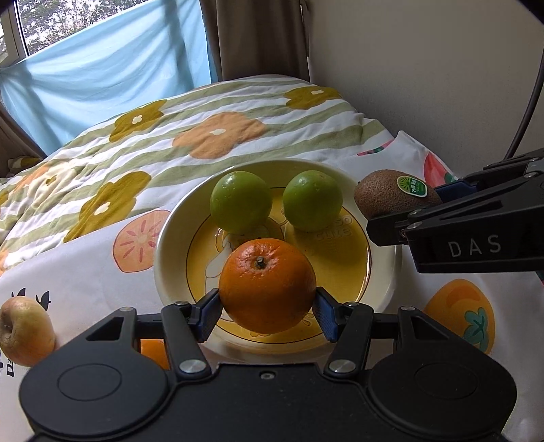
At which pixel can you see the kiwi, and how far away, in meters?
[391, 194], 0.136 meters

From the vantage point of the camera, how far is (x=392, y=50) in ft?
2.033

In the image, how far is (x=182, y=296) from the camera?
183 mm

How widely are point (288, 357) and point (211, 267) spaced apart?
4.20 inches

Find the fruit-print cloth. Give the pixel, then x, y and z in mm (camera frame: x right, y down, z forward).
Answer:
(85, 279), at (-201, 48, 224)

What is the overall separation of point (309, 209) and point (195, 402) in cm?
17.5

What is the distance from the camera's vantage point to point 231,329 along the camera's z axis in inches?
6.89

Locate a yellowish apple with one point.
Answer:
[24, 330]

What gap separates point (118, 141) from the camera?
822mm

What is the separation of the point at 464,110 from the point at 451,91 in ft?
0.227

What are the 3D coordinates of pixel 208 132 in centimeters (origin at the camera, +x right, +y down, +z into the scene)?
(-18.6, -32.4, 73.7)

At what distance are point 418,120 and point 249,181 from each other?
789 millimetres

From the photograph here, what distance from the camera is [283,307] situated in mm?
121

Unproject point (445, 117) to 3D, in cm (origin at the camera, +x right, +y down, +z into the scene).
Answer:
(54.4, -36.0, 56.8)

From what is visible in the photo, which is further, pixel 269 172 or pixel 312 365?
pixel 269 172

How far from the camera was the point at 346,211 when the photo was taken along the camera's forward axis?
0.777ft

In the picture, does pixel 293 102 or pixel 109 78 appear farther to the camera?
pixel 109 78

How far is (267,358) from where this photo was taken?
0.142 m

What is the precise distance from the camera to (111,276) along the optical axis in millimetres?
224

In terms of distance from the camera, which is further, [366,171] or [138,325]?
[366,171]
